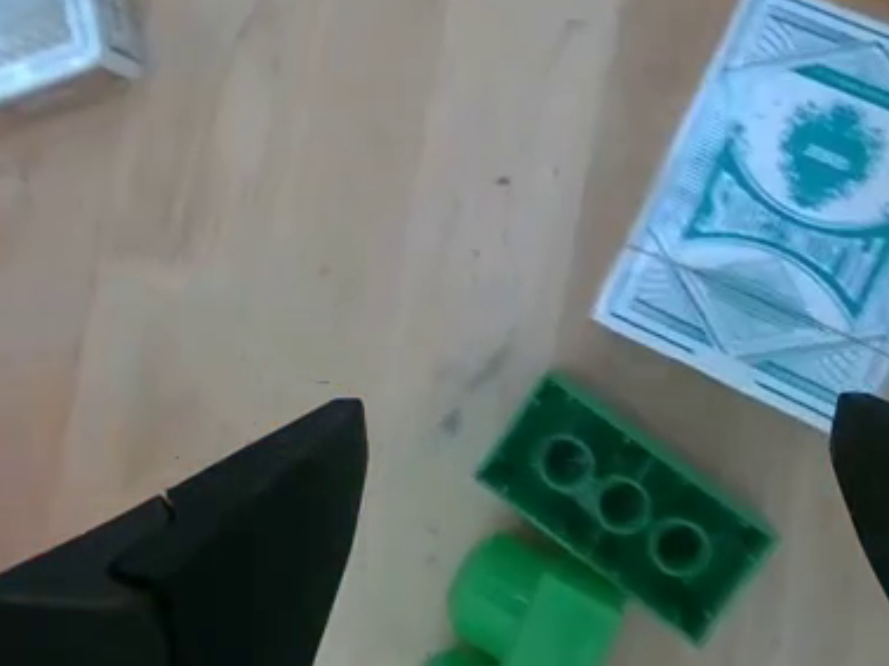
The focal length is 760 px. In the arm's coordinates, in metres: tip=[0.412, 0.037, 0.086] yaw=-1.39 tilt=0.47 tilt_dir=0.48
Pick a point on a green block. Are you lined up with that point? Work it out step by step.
Green block: pixel (607, 493)
Spot straight below the gripper: (616, 394)
Gap right in the image ≈ -0.001 m
Gap up in the image ≈ -0.022 m
Image right, in the arm's axes = (cos(yaw), sin(yaw)) = (cos(-1.39), sin(-1.39)) = (0.180, -0.984)
Image up, in the arm's axes = (-sin(yaw), cos(yaw)) = (0.984, 0.180)
Move = gap right · image right + gap up · image up = -0.001 · (0.180, -0.984) + (-0.022) · (0.984, 0.180) = (-0.022, -0.003) m
New position = tip + move = (0.412, 0.037) + (-0.022, -0.003) = (0.390, 0.034) m
Distance to move = √((-0.022)² + (-0.003)²) = 0.022 m
Lined up (within 0.02 m)? 0.022 ≥ 0.02, so no
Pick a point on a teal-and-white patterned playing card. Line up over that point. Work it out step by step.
Teal-and-white patterned playing card: pixel (843, 125)
Spot straight below the gripper: (616, 394)
Gap right in the image ≈ 0.054 m
Gap up in the image ≈ 0.061 m
Image right, in the arm's axes = (cos(yaw), sin(yaw)) = (cos(-1.39), sin(-1.39)) = (0.180, -0.984)
Image up, in the arm's axes = (-sin(yaw), cos(yaw)) = (0.984, 0.180)
Move = gap right · image right + gap up · image up = 0.054 · (0.180, -0.984) + 0.061 · (0.984, 0.180) = (0.070, -0.042) m
New position = tip + move = (0.412, 0.037) + (0.070, -0.042) = (0.482, -0.005) m
Distance to move = √(0.070² + (-0.042)²) = 0.082 m
Already lined up (within 0.02 m)? 0.082 ≥ 0.02, so no
